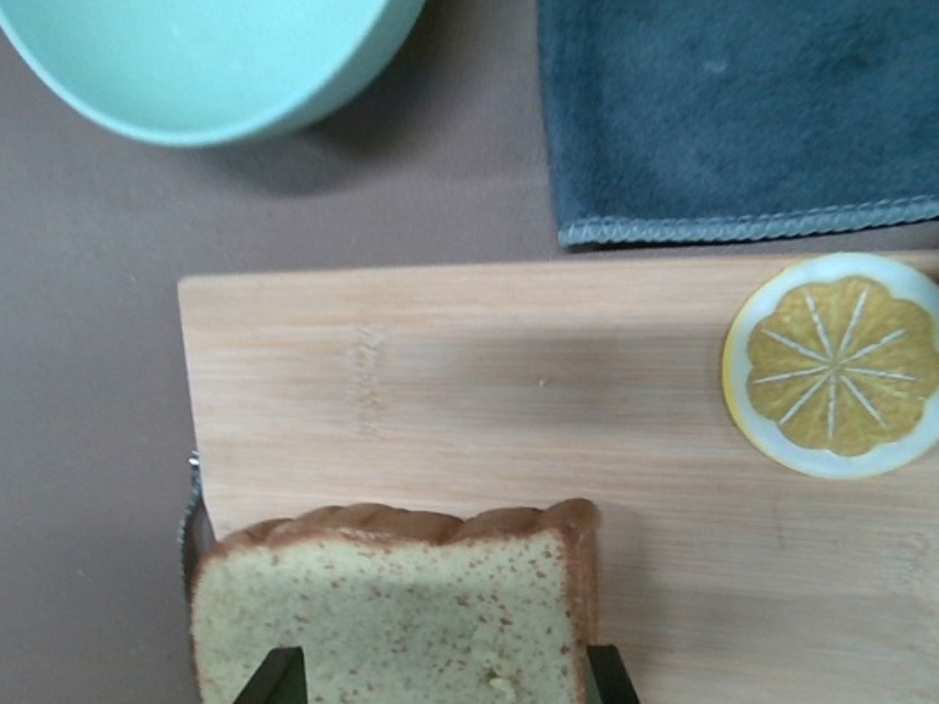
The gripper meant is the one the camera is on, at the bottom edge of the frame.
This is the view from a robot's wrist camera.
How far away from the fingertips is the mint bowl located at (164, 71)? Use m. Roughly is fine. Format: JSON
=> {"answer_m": 0.19}
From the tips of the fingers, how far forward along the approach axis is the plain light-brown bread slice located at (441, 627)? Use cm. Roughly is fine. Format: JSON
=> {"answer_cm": 5}
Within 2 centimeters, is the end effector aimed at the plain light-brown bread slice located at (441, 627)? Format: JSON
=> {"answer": true}
